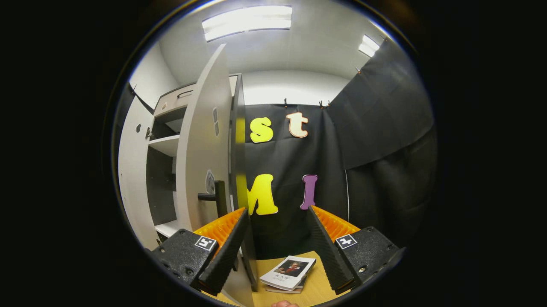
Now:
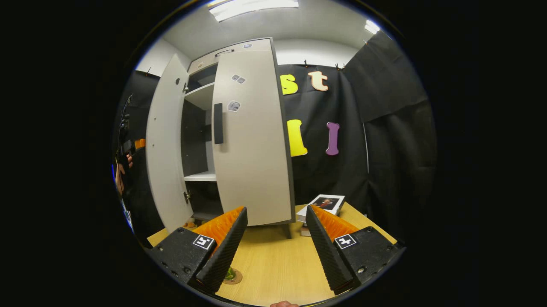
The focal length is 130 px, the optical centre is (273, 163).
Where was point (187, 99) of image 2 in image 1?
[152, 147]
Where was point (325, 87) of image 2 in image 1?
[305, 132]
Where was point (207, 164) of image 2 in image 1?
[175, 213]
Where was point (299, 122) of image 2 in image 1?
[270, 177]
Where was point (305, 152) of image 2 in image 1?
[275, 210]
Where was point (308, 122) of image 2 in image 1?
[281, 177]
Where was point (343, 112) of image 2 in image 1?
[323, 161]
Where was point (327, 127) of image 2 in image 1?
[303, 181]
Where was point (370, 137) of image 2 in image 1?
[353, 186]
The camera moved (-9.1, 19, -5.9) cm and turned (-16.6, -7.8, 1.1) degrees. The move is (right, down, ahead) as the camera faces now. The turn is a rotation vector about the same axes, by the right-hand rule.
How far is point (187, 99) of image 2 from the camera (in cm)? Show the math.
Match in image 1: (152, 147)
Lens distortion: too large to triangulate
Depth by eye ≈ 49.2 cm
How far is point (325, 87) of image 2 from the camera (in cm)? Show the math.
Match in image 1: (305, 132)
Lens distortion: too large to triangulate
Depth by eye ≈ 79.6 cm
